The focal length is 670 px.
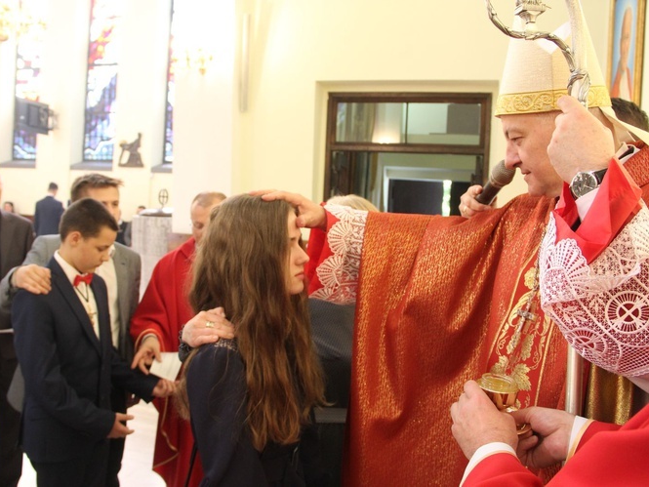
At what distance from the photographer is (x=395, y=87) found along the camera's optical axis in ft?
20.2

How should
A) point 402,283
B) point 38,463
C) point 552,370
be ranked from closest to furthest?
point 552,370 < point 402,283 < point 38,463

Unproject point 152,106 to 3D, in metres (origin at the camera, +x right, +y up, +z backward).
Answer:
(-3.20, 2.55, -12.47)

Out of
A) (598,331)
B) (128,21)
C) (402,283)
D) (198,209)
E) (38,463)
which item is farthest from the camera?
(128,21)

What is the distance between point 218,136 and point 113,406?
394cm

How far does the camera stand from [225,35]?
631 centimetres

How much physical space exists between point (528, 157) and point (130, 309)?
2034 millimetres

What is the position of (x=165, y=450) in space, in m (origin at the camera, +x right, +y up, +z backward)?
(-0.65, -0.84, -2.72)

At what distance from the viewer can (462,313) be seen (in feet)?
5.73

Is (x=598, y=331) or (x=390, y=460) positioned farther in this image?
(x=390, y=460)

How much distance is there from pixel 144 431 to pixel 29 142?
10.8 m

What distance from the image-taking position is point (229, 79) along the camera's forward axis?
20.7 ft

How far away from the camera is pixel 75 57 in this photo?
510 inches

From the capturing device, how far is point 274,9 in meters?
6.23

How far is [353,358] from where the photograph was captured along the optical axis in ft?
5.89

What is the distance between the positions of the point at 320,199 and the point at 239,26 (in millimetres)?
1781

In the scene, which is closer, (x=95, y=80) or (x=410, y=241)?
(x=410, y=241)

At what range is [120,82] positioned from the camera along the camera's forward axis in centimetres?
1257

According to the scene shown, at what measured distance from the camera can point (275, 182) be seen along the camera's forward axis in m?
6.37

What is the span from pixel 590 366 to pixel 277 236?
0.81 metres

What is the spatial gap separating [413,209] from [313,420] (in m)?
4.81

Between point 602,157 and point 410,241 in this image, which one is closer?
point 602,157

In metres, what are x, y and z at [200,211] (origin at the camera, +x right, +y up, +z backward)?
(-0.62, 0.16, -3.34)
